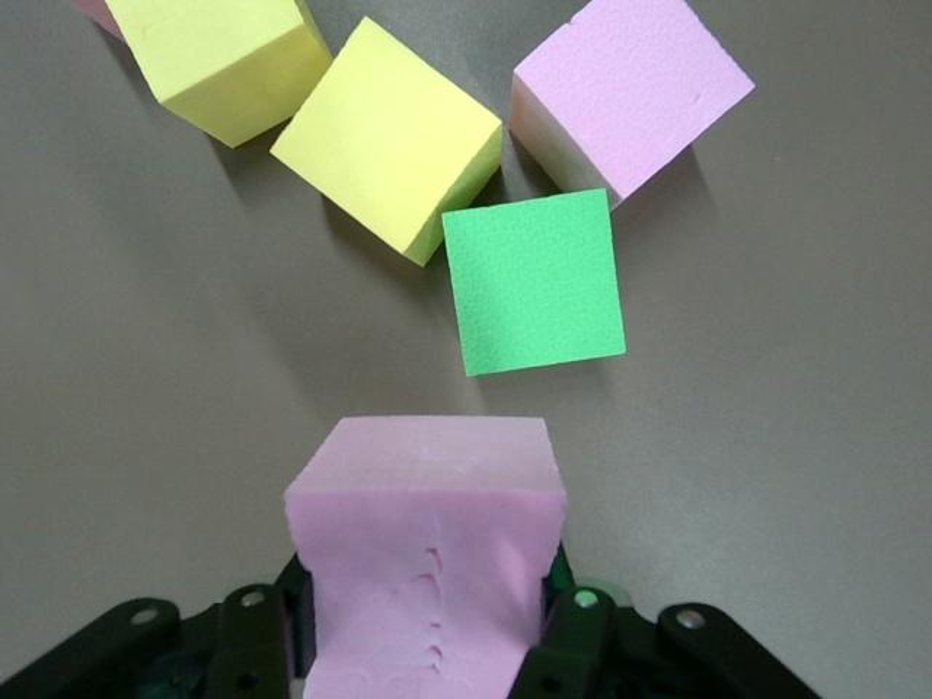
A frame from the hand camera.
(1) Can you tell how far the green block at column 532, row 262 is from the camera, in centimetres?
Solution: Around 20.4 cm.
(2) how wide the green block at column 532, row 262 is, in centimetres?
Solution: Somewhere near 5.8 cm.
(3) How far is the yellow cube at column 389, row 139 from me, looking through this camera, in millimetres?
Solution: It's about 202 mm away.
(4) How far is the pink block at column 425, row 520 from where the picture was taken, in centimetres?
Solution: The camera is 12.0 cm from the pink block at column 425, row 520.
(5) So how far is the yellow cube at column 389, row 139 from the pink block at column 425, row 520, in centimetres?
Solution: Roughly 14.1 cm in a straight line.
